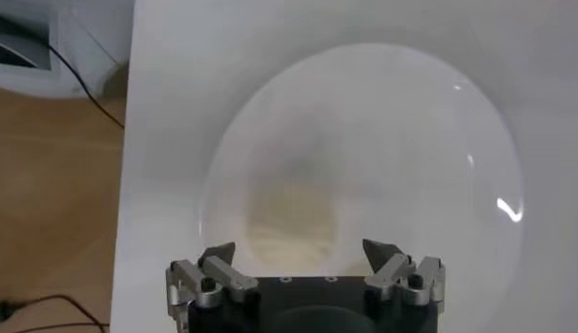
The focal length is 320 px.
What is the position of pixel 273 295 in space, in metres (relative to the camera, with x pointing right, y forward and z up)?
(-0.008, 0.149, -0.062)

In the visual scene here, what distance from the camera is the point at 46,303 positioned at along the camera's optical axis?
921 millimetres

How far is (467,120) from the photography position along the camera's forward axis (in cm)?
30.1

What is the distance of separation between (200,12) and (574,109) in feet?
1.297

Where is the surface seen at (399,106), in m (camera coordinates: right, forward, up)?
(0.103, 0.297, 0.056)

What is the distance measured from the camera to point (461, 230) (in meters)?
0.318

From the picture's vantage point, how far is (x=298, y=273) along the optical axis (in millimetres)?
294

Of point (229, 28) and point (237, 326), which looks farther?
point (229, 28)

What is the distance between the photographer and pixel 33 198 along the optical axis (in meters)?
0.896

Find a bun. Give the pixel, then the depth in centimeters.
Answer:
[289,226], 28.9 centimeters

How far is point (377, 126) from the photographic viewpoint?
0.297 m

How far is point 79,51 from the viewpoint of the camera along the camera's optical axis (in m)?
0.708

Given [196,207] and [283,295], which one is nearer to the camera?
[283,295]

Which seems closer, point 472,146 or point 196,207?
point 196,207

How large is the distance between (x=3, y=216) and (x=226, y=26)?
1017 mm

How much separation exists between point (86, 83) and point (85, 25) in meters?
0.127

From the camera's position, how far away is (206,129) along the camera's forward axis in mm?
275

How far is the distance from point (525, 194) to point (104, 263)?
3.453 feet
